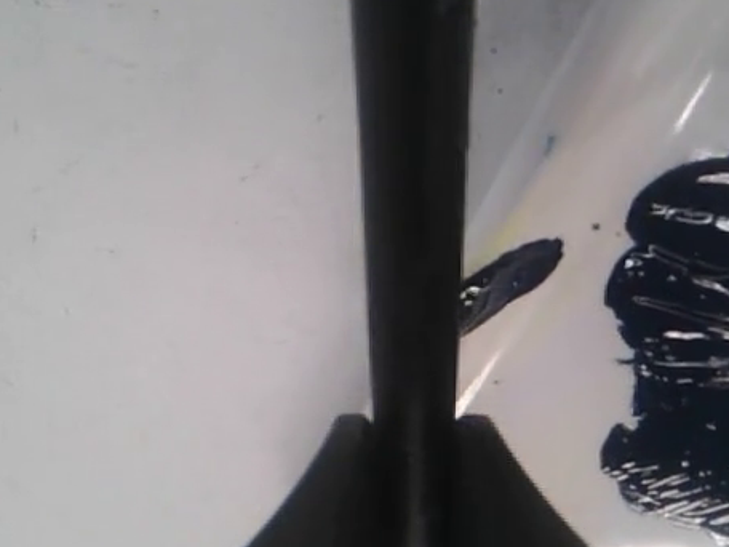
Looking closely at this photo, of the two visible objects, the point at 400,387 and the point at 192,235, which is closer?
the point at 400,387

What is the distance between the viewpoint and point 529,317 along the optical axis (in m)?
0.141

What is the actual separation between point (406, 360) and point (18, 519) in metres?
0.188

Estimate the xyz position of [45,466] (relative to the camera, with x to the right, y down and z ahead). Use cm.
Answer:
(-8.6, 5.2, 21.9)

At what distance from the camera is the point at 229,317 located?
0.164 meters

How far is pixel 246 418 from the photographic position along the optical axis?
0.183 m

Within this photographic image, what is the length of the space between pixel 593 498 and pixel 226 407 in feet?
0.274

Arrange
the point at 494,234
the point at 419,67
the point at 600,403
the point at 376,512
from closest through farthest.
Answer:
the point at 419,67
the point at 376,512
the point at 494,234
the point at 600,403

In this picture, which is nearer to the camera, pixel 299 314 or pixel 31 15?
pixel 31 15

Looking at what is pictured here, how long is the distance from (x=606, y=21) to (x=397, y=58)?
0.040 meters

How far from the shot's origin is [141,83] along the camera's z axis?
0.444ft

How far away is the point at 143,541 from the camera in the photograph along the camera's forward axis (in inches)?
9.00

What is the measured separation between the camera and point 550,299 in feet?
0.452

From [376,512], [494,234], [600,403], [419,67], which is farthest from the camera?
[600,403]

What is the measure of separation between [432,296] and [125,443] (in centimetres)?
13.2

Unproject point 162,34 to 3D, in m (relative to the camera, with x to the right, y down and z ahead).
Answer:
(-0.032, -0.038, 0.128)

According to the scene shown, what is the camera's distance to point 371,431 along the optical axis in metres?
0.108

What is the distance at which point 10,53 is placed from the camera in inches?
5.47

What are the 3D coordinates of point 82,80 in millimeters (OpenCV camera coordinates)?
(-48, -33, 138)

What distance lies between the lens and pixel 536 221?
12.7 centimetres

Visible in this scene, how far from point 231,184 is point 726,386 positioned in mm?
96

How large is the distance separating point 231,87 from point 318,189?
0.074 ft

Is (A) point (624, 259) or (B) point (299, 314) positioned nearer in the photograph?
(A) point (624, 259)
